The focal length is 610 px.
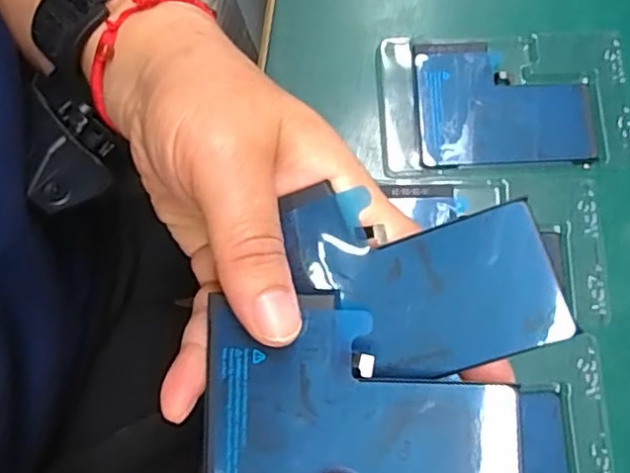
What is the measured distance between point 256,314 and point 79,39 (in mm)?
136

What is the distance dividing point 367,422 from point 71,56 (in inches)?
6.92

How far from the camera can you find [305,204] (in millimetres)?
183

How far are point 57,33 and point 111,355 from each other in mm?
252

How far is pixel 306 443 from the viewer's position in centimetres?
18.0

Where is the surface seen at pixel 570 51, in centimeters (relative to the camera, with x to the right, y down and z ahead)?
(13.3, -9.7, 30.8)

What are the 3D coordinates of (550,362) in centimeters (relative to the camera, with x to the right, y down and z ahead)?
(11.1, 5.8, 29.5)

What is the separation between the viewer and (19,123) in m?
0.238

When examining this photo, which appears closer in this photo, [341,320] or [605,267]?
[341,320]

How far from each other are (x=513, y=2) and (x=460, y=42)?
4.0cm

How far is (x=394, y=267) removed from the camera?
0.180 metres

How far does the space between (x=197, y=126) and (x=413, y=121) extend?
0.552ft

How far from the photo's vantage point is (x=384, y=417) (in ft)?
0.581

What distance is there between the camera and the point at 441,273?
176 mm

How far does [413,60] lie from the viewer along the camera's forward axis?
30.8 cm

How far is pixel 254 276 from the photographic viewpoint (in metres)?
0.170

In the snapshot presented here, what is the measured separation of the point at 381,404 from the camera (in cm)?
17.8

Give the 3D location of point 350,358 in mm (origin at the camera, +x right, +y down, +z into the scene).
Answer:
(10, 34, 180)

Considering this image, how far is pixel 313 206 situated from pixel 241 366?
5.2cm
